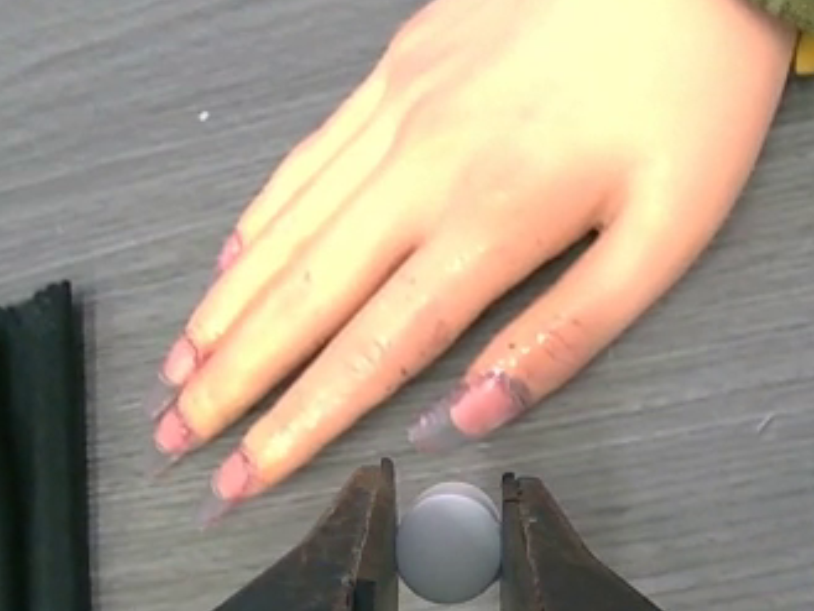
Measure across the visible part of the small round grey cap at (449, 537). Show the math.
Real size ≈ 1.7 cm
Endpoints: (449, 483), (449, 604)
Apparent size = 604 − 483 = 121 px
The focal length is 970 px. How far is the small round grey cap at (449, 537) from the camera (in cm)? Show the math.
Distance = focal length × real size ÷ apparent size = 970 × 1.7 ÷ 121 = 13.6 cm
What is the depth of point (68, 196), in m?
0.26
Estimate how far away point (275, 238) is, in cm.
21.8
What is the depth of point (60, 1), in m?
0.28
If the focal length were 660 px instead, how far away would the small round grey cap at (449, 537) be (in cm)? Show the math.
Distance = focal length × real size ÷ apparent size = 660 × 1.7 ÷ 121 = 9.3 cm
